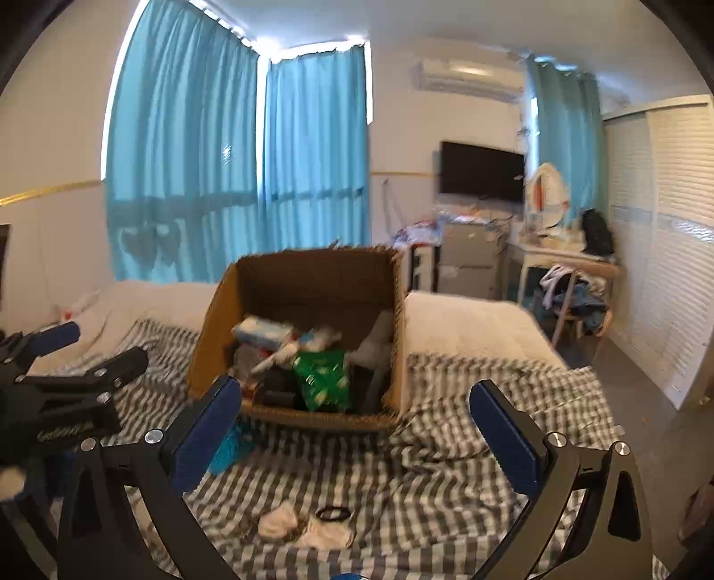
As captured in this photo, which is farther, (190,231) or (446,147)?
(446,147)

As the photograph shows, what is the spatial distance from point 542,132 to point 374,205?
1622 mm

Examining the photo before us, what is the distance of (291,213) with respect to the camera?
7.461 ft

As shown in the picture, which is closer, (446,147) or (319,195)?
(446,147)

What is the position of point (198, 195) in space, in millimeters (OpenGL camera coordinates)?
(-924, 613, -1326)

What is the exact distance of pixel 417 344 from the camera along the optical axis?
0.454m

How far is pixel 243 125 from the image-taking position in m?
1.679

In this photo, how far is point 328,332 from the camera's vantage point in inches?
17.29

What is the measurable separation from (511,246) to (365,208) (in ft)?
3.931

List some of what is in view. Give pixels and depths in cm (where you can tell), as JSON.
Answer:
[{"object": "black ring", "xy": [333, 513]}, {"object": "green packet", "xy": [322, 373], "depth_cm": 31.7}, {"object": "open cardboard box", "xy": [214, 321], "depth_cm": 36.5}, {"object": "chair", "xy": [596, 267]}]

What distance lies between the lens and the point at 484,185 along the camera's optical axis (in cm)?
183.8

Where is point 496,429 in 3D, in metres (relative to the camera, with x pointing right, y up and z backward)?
(0.052, -0.048, -0.085)

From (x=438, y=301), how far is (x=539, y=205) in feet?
6.105

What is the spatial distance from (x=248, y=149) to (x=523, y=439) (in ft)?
7.654

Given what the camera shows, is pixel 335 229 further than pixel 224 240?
Yes

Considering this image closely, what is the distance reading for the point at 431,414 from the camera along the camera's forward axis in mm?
371

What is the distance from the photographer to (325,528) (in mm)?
220

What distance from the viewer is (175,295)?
2.187 ft
